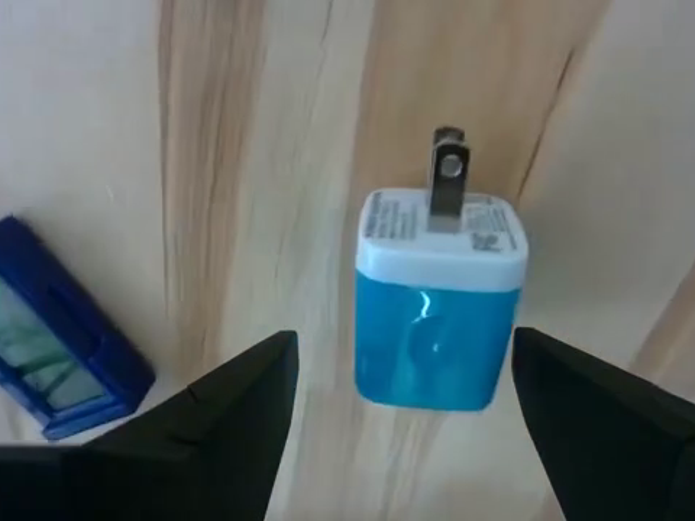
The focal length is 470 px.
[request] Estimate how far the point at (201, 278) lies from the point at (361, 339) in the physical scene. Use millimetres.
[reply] 55 millimetres
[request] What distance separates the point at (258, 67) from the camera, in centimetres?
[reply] 9.9 centimetres
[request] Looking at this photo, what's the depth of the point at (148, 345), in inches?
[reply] 5.6 inches
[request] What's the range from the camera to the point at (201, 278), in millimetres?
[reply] 128 millimetres
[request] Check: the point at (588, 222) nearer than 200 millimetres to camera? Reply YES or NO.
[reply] YES
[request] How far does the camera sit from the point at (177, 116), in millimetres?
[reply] 107 millimetres
